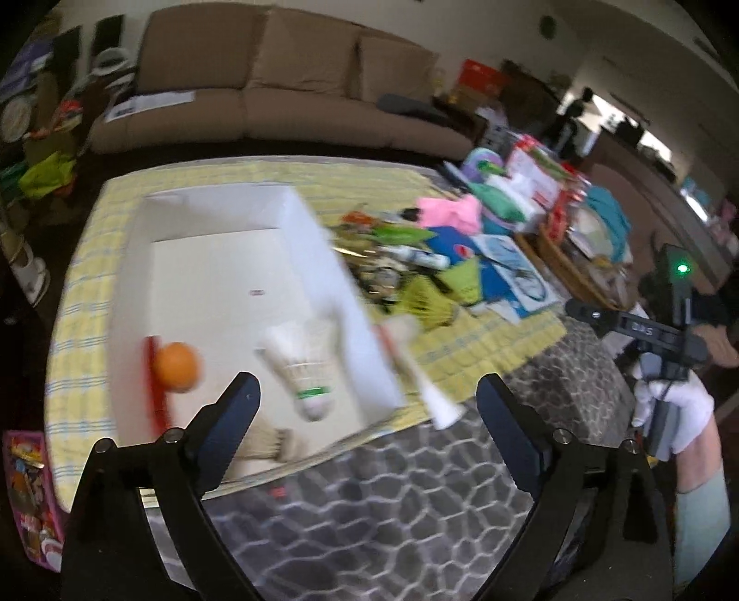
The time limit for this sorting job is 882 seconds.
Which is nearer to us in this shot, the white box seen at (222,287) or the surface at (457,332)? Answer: white box seen at (222,287)
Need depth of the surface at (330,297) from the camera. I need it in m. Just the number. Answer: 0.28
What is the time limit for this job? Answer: 882 seconds
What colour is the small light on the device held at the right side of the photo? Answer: The small light is green.
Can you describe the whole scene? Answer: An open box holding a few items, including shuttlecocks and a round orange object, sits in a room with a sofa behind it. A messy pile of colourful things lies beside the box. On the right, a gloved hand holds a dark device.
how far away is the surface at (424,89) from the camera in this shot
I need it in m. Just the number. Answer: 1.44
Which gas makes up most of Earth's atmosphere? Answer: Nitrogen
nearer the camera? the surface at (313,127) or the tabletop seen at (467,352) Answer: tabletop seen at (467,352)
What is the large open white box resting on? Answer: A yellow checked cloth
